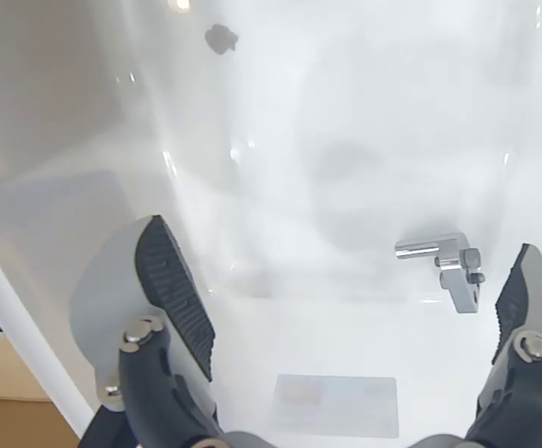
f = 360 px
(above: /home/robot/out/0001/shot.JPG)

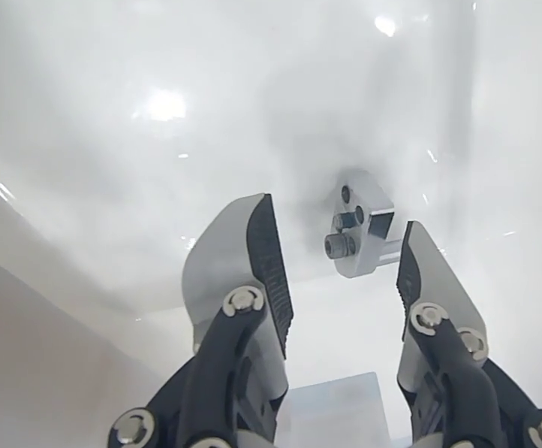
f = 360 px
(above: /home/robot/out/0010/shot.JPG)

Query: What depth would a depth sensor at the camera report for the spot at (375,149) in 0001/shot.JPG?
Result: About 163 millimeters
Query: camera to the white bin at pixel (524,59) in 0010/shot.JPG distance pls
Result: About 105 millimeters
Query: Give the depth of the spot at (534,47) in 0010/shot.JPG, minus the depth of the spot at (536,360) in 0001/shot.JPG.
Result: 28 millimeters
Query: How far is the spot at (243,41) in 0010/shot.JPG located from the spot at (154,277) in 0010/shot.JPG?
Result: About 113 millimeters
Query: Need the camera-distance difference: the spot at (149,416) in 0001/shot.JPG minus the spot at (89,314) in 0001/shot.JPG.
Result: About -24 millimeters
